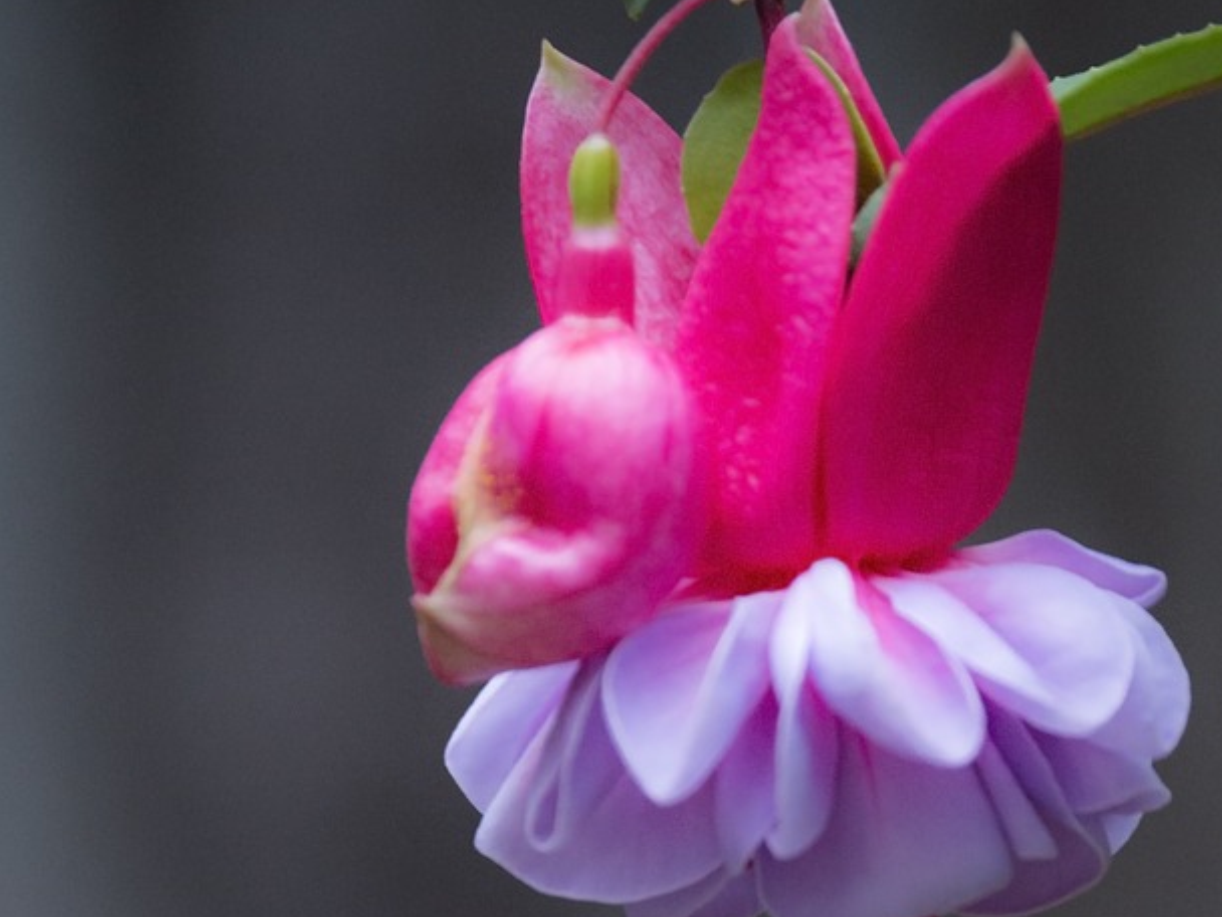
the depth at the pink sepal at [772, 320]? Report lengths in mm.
Estimated at 199 mm.

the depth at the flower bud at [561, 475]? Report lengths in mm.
Estimated at 187 mm.

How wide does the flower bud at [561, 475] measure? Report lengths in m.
Roughly 0.017 m.

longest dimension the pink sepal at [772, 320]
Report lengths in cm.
around 3.6 cm

